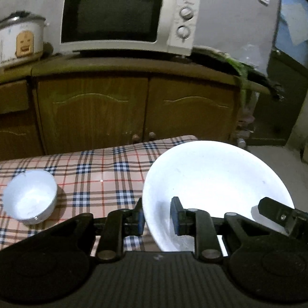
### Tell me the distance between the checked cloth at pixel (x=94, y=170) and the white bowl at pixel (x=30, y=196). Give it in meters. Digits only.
0.181

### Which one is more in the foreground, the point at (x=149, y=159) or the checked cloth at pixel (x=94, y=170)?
checked cloth at pixel (x=94, y=170)

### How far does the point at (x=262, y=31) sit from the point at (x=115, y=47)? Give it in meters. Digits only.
1.116

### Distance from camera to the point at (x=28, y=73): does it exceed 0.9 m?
No

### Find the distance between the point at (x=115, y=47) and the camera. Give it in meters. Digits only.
0.510

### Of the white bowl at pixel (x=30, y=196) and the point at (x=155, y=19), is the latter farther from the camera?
Yes

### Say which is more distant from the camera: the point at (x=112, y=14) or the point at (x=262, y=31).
point at (x=262, y=31)

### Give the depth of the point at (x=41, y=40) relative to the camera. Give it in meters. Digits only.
0.558

